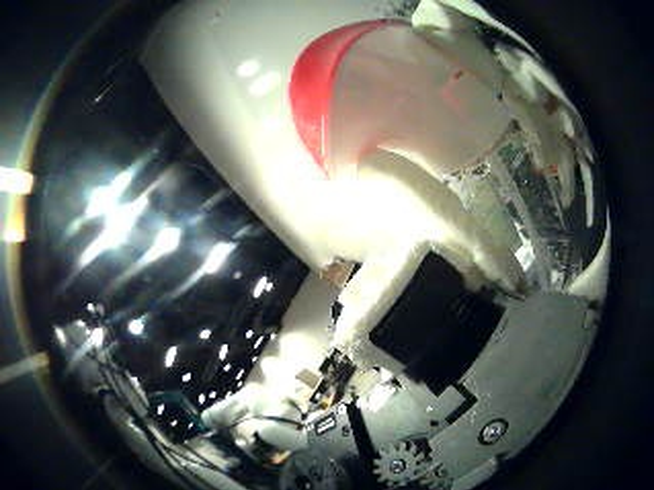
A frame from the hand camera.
| closest between point column 191, row 304 and point column 320, row 290 | point column 191, row 304 |
| z offset point column 324, row 355 from point column 308, row 230 (metres) | 2.31 |
| range to point column 224, row 310 (metres) | 3.46 |
| nearer item, point column 288, row 372 vs point column 230, row 300 | point column 230, row 300 |
| point column 191, row 304 → point column 320, row 290 length (metres) | 4.54 |
| Euclidean distance point column 324, row 355 to point column 288, row 372 (metres) | 1.52 |
